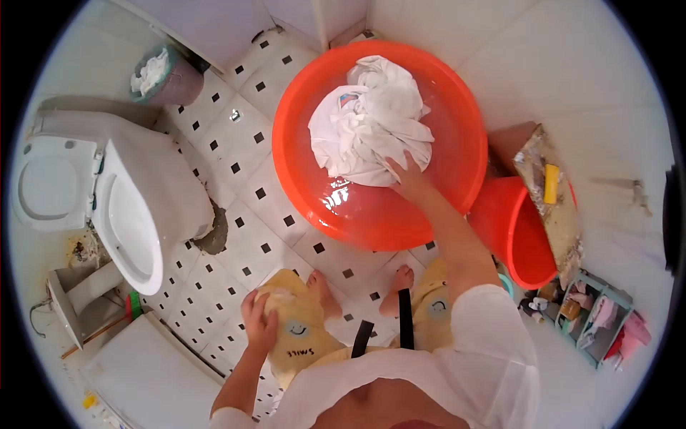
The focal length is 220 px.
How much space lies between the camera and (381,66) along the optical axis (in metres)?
0.57

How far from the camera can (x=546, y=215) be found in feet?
1.35

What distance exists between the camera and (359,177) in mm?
656

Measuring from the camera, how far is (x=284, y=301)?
46.7cm

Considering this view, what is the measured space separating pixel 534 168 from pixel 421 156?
0.36 m

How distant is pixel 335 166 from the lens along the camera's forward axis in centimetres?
65.9

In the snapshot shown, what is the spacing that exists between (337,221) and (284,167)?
250 mm

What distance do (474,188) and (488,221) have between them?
117 mm

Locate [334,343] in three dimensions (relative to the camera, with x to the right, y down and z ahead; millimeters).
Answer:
(-28, 306, 482)

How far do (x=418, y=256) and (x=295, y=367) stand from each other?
63.4cm

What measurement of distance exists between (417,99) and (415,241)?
0.48m

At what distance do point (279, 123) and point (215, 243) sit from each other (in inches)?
22.84

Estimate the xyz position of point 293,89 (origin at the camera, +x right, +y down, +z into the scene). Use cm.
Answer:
(-15.6, -39.5, 57.0)

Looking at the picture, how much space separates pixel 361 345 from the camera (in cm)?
41.4

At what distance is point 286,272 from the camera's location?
2.034 feet

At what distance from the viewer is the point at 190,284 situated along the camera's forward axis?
88.5 centimetres

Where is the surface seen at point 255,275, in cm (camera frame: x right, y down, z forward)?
(-38.0, 23.6, 85.1)

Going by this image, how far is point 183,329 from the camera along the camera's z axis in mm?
950
